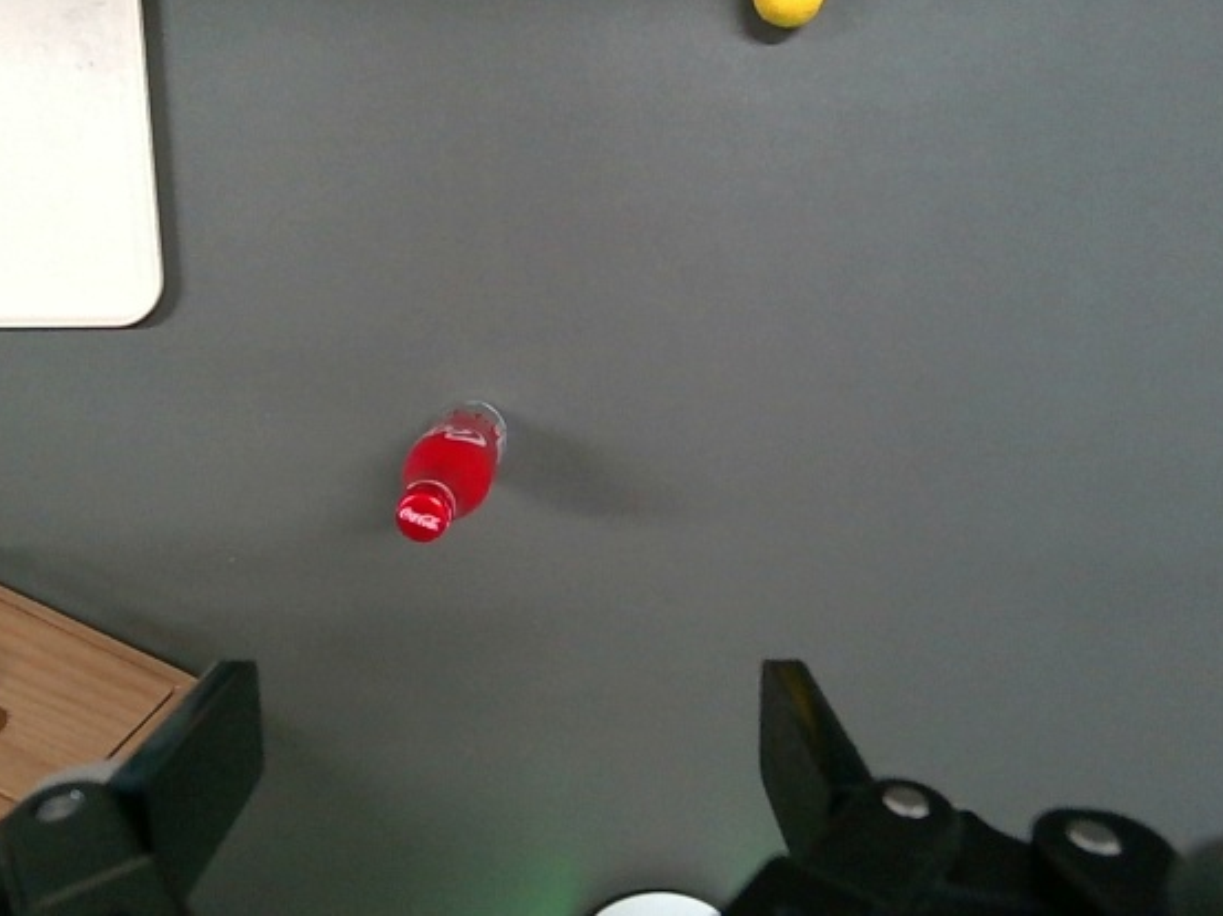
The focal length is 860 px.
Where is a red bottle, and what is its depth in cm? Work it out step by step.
Position in the image: (447, 472)
Endpoints: (407, 456), (490, 487)
Size in the image = √((490 − 407)² + (487 − 456)²) = 89 px
Real size ≈ 5.3 cm
Depth = focal length × real size ÷ size in the image = 860 × 5.3 ÷ 89 = 51.2 cm
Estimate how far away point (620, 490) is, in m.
0.625
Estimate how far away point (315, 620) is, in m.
0.646
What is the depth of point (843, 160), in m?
0.583
